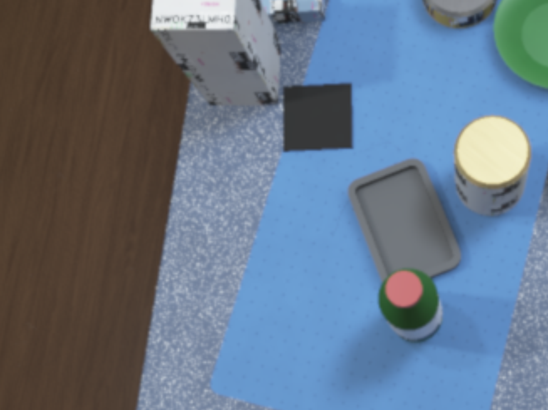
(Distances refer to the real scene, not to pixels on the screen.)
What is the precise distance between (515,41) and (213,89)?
1.081 feet

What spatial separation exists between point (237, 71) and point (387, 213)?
211mm

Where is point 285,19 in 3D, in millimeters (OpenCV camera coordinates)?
(15, -207, 993)

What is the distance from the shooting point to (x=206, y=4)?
32.34 inches

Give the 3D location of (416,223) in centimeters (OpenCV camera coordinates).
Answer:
(14.9, 1.9, 91.0)

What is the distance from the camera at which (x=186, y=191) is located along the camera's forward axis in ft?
3.211

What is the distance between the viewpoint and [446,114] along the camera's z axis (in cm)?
93.8

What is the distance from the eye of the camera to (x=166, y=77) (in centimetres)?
194.9

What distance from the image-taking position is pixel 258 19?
0.902 meters

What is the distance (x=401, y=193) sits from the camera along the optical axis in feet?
3.027

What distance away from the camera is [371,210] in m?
0.925

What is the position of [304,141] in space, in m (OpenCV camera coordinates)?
(0.034, -0.069, 0.962)

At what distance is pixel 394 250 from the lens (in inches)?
35.75

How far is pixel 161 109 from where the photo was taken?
6.337 ft
